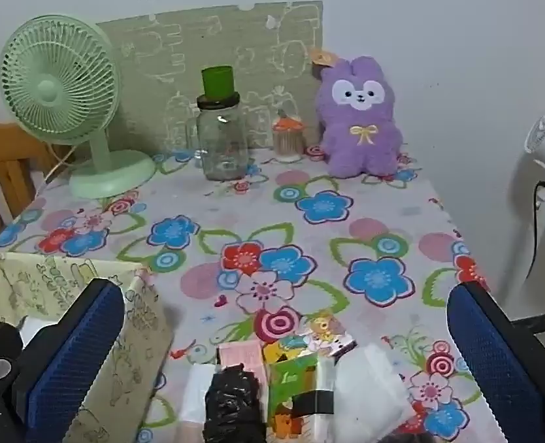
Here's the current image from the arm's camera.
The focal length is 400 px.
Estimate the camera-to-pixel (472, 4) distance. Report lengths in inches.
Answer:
Maybe 24.4 inches.
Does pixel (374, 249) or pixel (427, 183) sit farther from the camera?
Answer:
I think pixel (427, 183).
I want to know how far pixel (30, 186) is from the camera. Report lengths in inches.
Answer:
Looks like 33.7 inches.
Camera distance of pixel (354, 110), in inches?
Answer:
Somewhere near 25.0 inches.
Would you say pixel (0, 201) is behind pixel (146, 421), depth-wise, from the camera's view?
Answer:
Yep.
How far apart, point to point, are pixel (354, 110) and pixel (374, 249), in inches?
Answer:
Roughly 10.2 inches.
